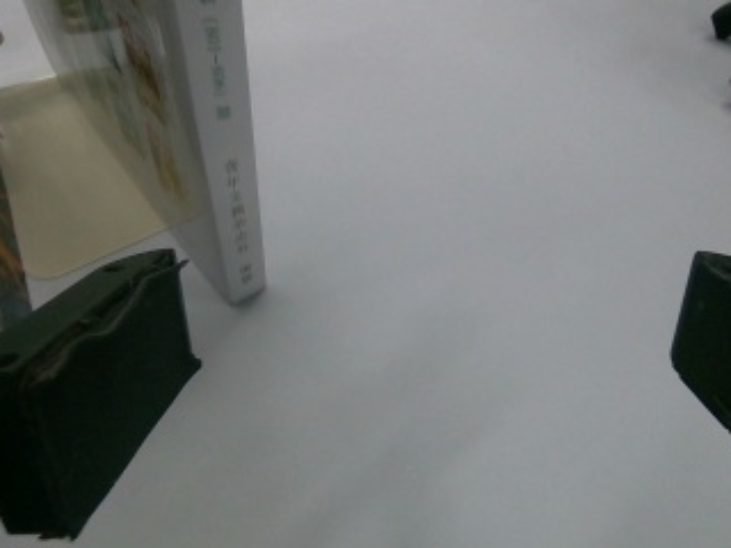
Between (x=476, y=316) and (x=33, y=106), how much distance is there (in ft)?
0.83

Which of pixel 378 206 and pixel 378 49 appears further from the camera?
pixel 378 49

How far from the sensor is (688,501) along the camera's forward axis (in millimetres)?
169

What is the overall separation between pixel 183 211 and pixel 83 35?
7.4 cm

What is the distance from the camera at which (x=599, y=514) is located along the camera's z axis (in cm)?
16.6

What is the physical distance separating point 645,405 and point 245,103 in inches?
7.20

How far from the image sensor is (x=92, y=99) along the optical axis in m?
0.23

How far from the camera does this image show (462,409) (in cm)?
18.5

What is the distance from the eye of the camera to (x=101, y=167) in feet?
0.81

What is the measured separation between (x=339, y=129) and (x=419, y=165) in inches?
1.98

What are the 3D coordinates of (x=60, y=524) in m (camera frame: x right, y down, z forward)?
(-0.037, 0.031, 0.063)

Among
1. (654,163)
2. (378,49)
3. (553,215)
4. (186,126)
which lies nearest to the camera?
(186,126)

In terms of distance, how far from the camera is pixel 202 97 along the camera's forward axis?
134mm

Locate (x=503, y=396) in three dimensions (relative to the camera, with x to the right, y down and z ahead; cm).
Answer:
(5.4, 4.8, 18.9)

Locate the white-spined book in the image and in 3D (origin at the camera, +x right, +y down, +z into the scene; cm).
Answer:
(220, 149), at (-4.3, -3.7, 14.9)

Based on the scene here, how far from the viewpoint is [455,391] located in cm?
19.0

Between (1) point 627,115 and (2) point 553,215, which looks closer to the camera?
(2) point 553,215

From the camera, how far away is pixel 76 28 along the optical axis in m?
0.19
